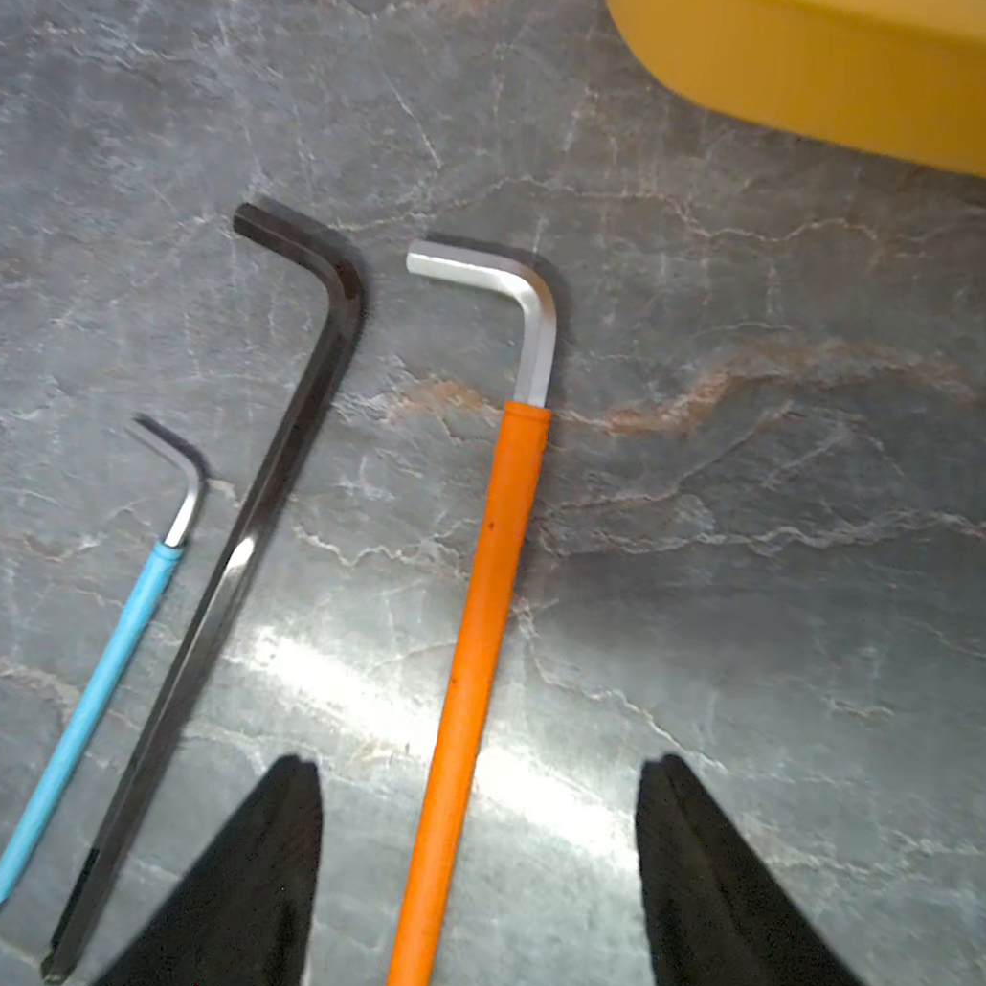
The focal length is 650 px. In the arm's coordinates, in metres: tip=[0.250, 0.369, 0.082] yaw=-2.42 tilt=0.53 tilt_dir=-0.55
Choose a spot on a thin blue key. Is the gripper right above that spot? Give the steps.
Thin blue key: pixel (105, 687)
Going straight down, the gripper lands at: (515, 664)
Error right in the image ≈ -0.111 m
Error up in the image ≈ -0.011 m
Image right, in the arm's axes = (cos(yaw), sin(yaw)) = (cos(-2.42), sin(-2.42)) = (-0.751, -0.661)
Image up, in the arm's axes = (-sin(yaw), cos(yaw)) = (0.661, -0.751)
Move = error right × image right + error up × image up = -0.111 × (-0.751, -0.661) + (-0.011) × (0.661, -0.751) = (0.076, 0.082) m
New position = tip + move = (0.250, 0.369) + (0.076, 0.082) = (0.326, 0.451) m
Distance to move = √(0.076² + 0.082²) = 0.112 m
Lined up (within 0.02 m)? 0.112 ≥ 0.02, so no
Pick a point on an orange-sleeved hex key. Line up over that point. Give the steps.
Orange-sleeved hex key: pixel (483, 588)
Going straight down, the gripper lands at: (515, 664)
Error right in the image ≈ -0.007 m
Error up in the image ≈ 0.019 m
Image right, in the arm's axes = (cos(yaw), sin(yaw)) = (cos(-2.42), sin(-2.42)) = (-0.751, -0.661)
Image up, in the arm's axes = (-sin(yaw), cos(yaw)) = (0.661, -0.751)
Move = error right × image right + error up × image up = -0.007 × (-0.751, -0.661) + 0.019 × (0.661, -0.751) = (0.018, -0.010) m
New position = tip + move = (0.250, 0.369) + (0.018, -0.010) = (0.268, 0.359) m
Distance to move = √(0.018² + (-0.010)²) = 0.021 m
Lined up already (within 0.02 m)? 0.021 ≥ 0.02, so no
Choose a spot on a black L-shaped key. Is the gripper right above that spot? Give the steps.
Black L-shaped key: pixel (242, 550)
Going straight down, the gripper lands at: (515, 664)
Error right in the image ≈ -0.071 m
Error up in the image ≈ 0.025 m
Image right, in the arm's axes = (cos(yaw), sin(yaw)) = (cos(-2.42), sin(-2.42)) = (-0.751, -0.661)
Image up, in the arm's axes = (-sin(yaw), cos(yaw)) = (0.661, -0.751)
Move = error right × image right + error up × image up = -0.071 × (-0.751, -0.661) + 0.025 × (0.661, -0.751) = (0.070, 0.028) m
New position = tip + move = (0.250, 0.369) + (0.070, 0.028) = (0.320, 0.397) m
Distance to move = √(0.070² + 0.028²) = 0.075 m
Lined up (within 0.02 m)? 0.075 ≥ 0.02, so no
